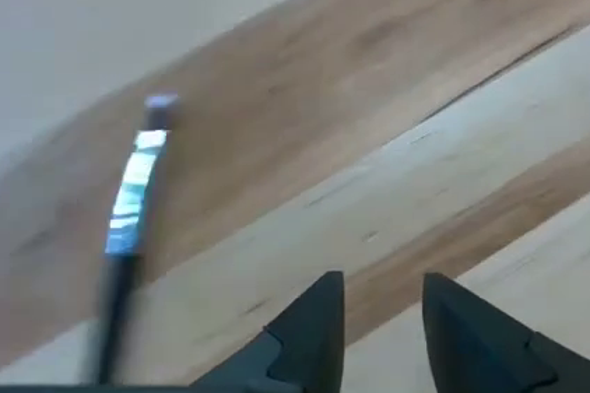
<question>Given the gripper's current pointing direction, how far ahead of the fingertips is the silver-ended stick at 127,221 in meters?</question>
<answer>0.010 meters.</answer>
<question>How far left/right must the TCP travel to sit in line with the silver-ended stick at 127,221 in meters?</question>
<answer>Left by 0.066 meters.</answer>
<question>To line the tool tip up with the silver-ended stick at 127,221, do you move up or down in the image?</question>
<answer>Up.</answer>
